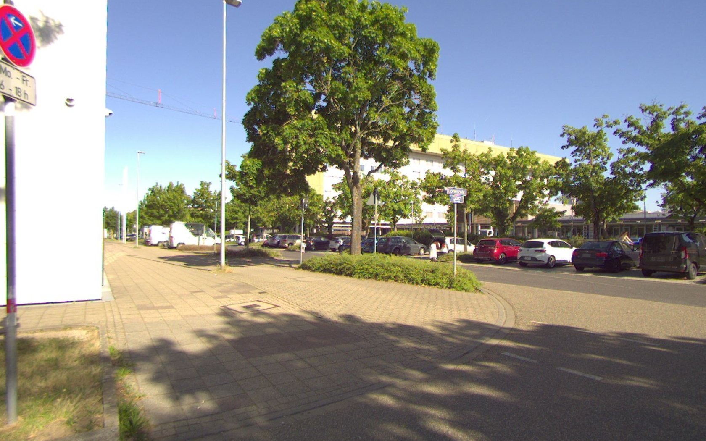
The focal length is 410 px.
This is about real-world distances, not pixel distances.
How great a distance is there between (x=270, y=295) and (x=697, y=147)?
21.9m

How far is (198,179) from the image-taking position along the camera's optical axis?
125ft

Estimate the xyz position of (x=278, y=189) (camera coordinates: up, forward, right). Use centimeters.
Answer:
(114, 1572, -286)

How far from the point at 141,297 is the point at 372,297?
4641 mm

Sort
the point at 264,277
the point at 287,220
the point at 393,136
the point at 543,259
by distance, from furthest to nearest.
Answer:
the point at 287,220 → the point at 543,259 → the point at 393,136 → the point at 264,277

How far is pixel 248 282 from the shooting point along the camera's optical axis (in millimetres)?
10035

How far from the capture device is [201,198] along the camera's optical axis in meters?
36.7

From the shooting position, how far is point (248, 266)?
49.7 feet

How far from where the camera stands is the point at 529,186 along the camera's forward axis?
36082 mm

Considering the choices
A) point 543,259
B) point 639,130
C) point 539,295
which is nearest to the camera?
point 539,295

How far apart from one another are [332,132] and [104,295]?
25.4 ft

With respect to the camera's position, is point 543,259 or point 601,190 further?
point 601,190

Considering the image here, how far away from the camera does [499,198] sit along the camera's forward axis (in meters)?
34.8

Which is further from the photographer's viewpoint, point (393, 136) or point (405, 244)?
point (405, 244)

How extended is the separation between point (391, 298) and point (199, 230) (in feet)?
112

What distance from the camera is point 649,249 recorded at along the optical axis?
16.9 m

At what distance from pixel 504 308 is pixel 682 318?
3.00 meters

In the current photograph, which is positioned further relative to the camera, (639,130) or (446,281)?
(639,130)

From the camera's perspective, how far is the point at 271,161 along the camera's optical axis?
14778 millimetres

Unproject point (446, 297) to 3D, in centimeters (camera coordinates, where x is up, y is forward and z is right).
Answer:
(-167, 928, 210)

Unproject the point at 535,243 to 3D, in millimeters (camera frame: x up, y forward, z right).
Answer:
(-1126, 21437, 9339)

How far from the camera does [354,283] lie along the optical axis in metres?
10.5

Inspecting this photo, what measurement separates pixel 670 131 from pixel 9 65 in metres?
27.4
